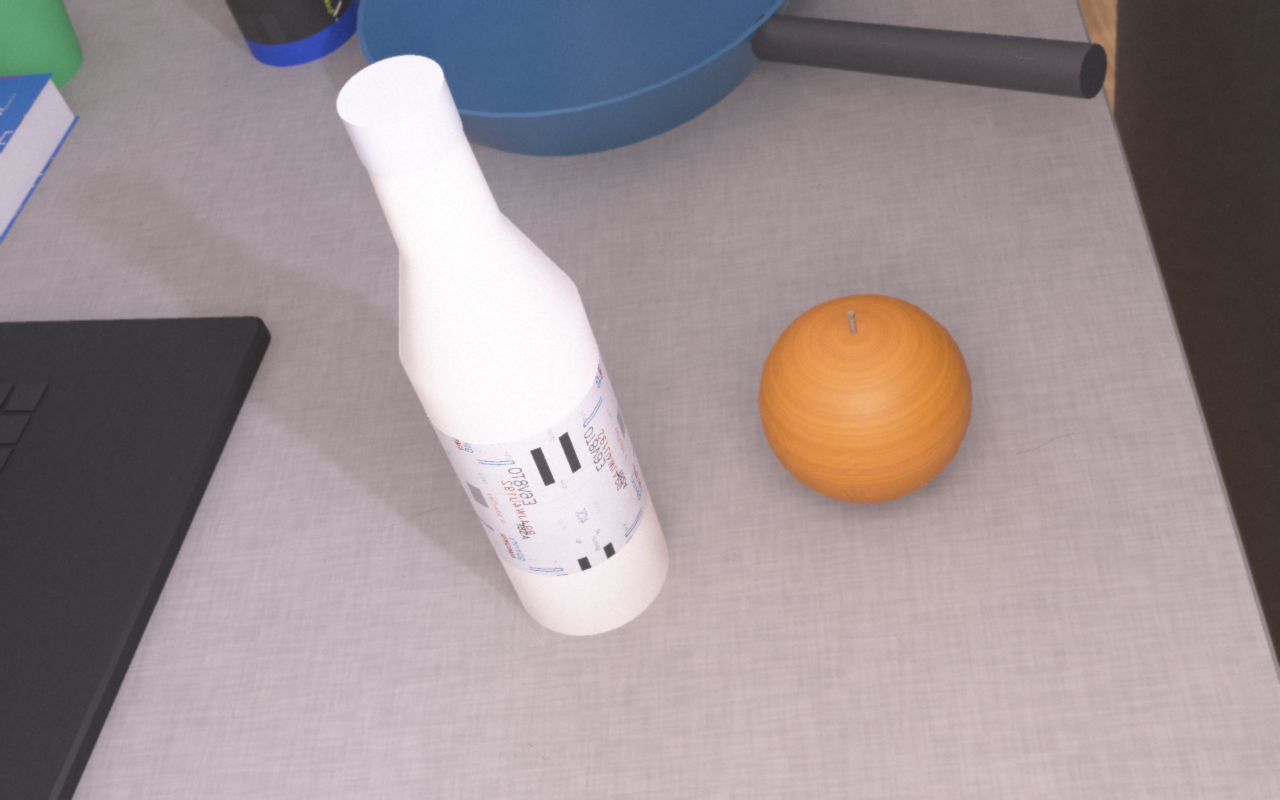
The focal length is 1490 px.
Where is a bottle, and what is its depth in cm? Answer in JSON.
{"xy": [505, 365], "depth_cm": 44.5}
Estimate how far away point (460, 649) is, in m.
0.560
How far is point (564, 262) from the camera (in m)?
0.686
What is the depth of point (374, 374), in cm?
66.5
